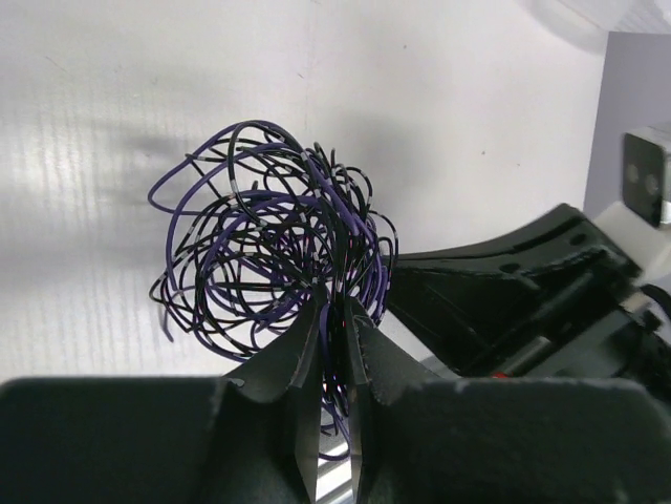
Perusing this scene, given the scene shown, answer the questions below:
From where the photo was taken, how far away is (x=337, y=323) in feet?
0.420

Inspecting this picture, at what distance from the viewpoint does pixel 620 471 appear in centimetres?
2.7

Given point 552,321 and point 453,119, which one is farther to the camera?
point 453,119

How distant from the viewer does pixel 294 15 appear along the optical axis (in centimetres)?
22.2

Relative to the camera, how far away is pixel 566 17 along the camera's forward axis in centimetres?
43.3

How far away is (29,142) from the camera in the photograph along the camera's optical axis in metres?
0.159

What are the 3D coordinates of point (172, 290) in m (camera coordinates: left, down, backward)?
(0.075, 0.013, -0.202)

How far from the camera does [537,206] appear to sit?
47.1cm

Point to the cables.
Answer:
[275,247]

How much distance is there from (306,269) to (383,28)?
0.198 metres

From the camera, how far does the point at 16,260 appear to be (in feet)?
0.536

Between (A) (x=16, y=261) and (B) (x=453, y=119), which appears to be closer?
(A) (x=16, y=261)

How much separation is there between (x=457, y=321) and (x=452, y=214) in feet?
0.552

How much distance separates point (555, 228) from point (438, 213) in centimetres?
13.7

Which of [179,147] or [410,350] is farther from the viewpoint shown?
[410,350]

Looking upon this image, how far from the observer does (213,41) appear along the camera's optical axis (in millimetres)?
197

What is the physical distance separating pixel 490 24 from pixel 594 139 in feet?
1.159

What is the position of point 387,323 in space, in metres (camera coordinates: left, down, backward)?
(-0.051, 0.048, -0.324)
